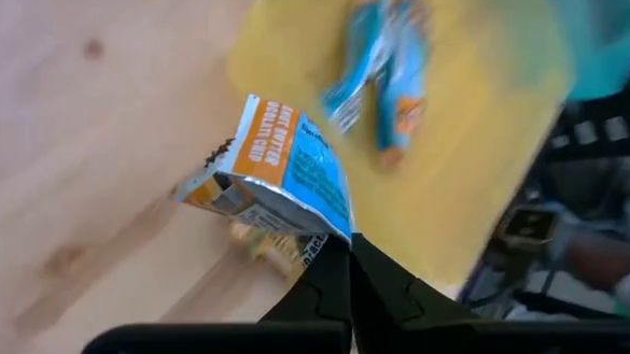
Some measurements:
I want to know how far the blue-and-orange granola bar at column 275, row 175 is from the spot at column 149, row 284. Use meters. about 0.127 meters
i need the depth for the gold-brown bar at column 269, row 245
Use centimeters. about 19.3 centimeters
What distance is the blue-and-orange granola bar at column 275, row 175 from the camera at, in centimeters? about 8.4 centimeters
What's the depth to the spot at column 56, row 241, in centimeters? about 15.2 centimeters
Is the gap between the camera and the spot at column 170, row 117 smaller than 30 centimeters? yes
